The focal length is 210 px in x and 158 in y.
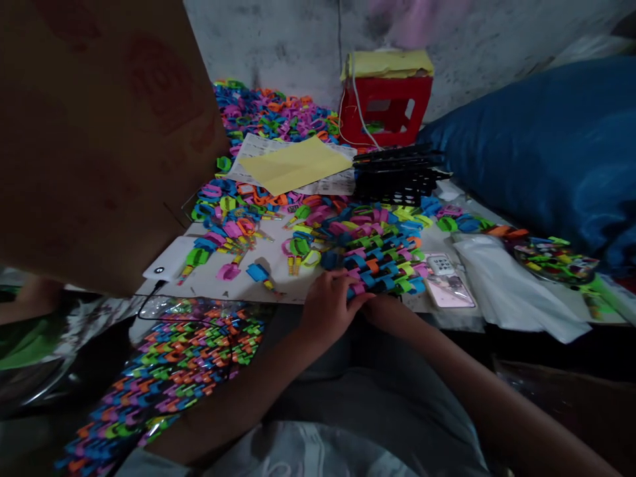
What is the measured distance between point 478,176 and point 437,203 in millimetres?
140

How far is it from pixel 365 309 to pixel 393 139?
82.9cm

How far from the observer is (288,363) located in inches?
10.83

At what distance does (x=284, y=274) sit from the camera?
468 millimetres

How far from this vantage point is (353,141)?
2.641 ft

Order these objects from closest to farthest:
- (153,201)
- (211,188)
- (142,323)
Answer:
1. (153,201)
2. (211,188)
3. (142,323)

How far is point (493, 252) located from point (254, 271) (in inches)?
21.23

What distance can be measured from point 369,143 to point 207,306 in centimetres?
97.1

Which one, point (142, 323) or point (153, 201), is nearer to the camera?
point (153, 201)

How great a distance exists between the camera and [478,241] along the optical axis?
1.640 ft

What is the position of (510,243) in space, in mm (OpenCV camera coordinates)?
(485, 16, 535)

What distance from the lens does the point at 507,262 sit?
0.468 m

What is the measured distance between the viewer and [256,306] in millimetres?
714

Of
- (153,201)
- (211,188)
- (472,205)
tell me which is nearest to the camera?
(153,201)

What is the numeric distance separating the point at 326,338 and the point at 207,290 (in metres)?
0.292

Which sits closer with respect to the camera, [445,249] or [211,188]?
[445,249]

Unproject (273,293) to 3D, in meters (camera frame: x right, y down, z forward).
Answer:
(-0.093, 0.152, 0.436)

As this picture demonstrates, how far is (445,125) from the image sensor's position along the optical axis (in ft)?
2.330

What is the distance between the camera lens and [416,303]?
1.403 feet

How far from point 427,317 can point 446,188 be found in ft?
1.635

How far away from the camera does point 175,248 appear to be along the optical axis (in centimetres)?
48.6

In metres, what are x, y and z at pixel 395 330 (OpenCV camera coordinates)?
(0.110, 0.174, 0.300)

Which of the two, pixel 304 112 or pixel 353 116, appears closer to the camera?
pixel 353 116
